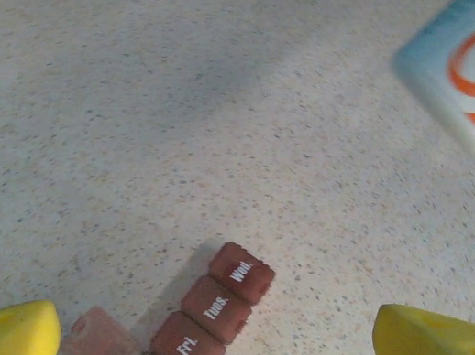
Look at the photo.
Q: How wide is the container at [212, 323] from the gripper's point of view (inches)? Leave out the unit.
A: 1
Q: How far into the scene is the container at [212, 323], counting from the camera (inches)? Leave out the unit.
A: 8
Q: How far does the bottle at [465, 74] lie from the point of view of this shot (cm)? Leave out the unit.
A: 9
